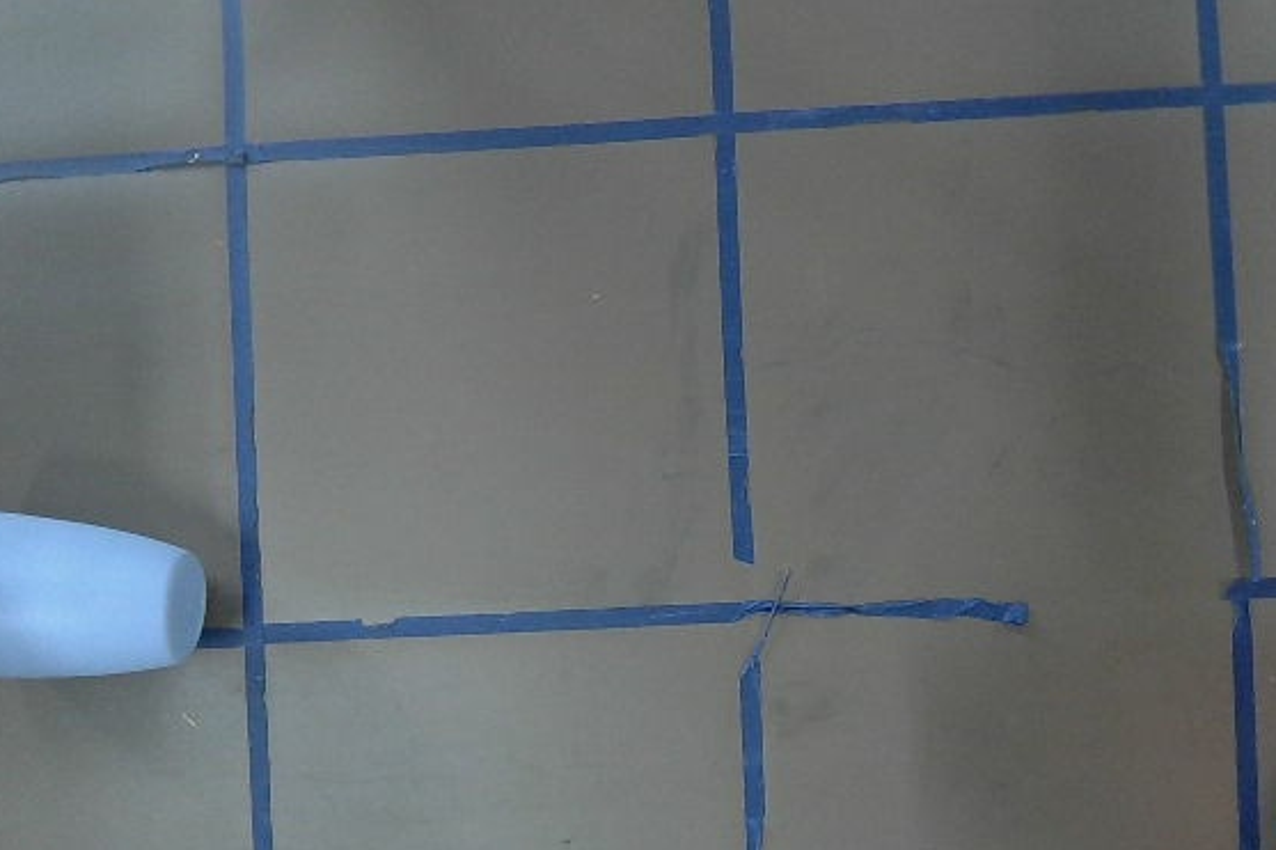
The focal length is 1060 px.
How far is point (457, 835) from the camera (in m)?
0.523
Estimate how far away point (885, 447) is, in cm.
51.4
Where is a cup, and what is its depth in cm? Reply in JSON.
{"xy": [19, 596], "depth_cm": 45.7}
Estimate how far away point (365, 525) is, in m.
0.523
